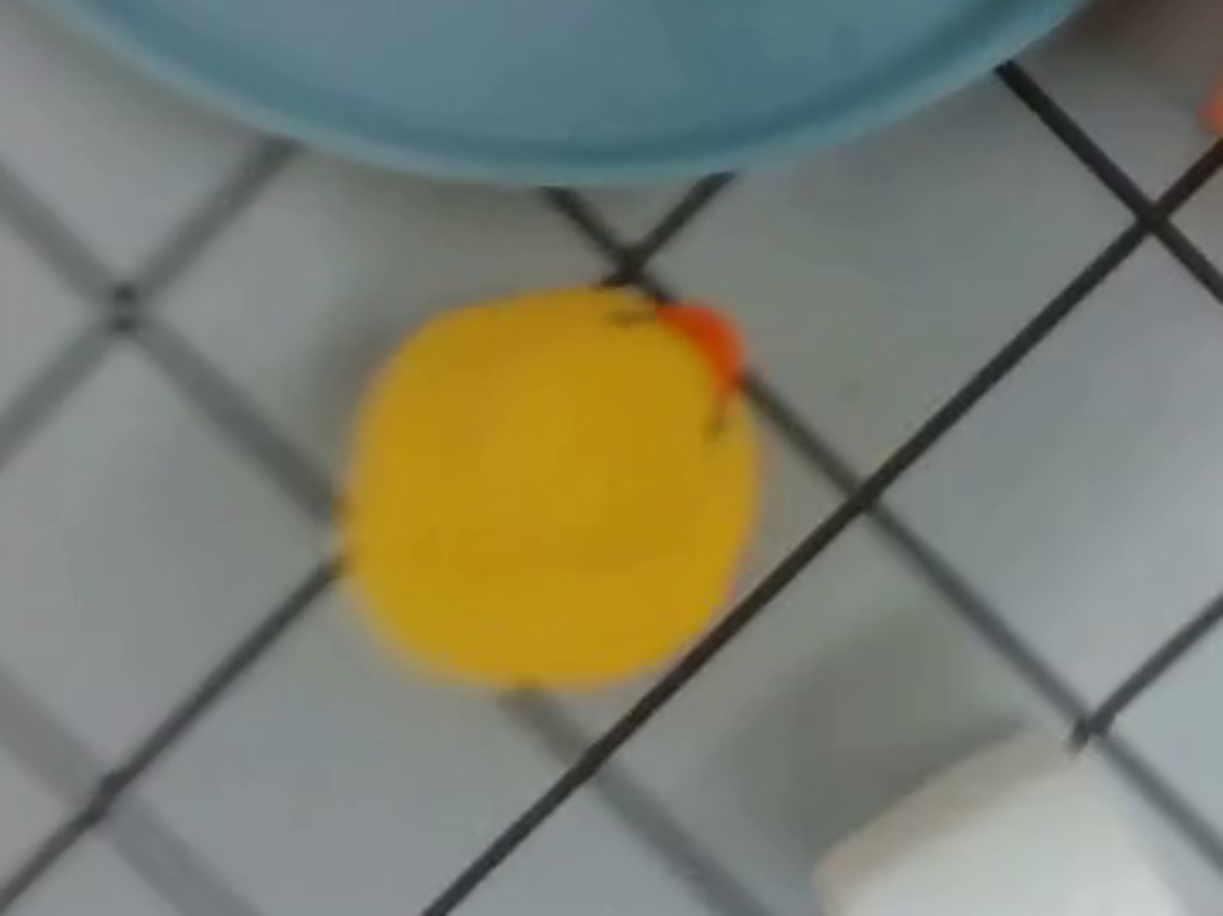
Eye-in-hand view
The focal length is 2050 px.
The estimated width of the yellow duck is 0.05m.
